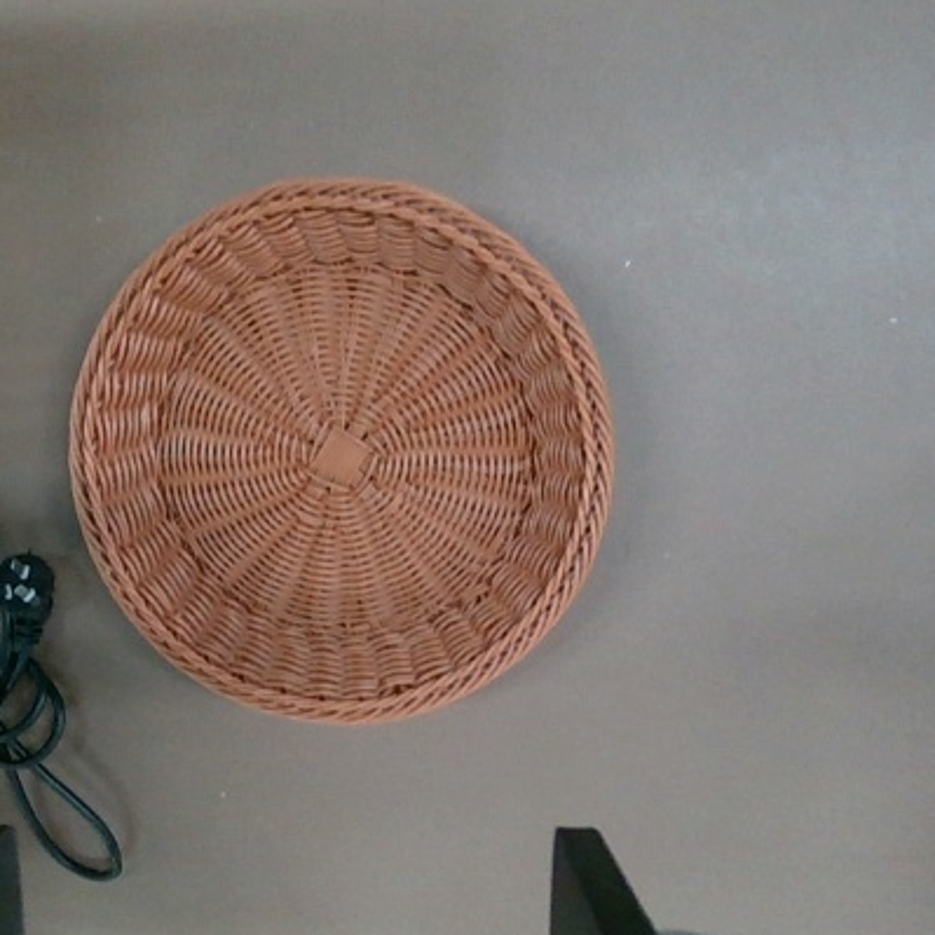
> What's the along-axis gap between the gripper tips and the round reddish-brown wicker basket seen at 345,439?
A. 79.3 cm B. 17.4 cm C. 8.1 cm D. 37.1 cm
D
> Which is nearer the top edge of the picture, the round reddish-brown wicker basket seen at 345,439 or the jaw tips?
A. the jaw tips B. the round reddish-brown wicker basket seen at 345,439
B
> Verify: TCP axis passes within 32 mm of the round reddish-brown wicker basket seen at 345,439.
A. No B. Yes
A
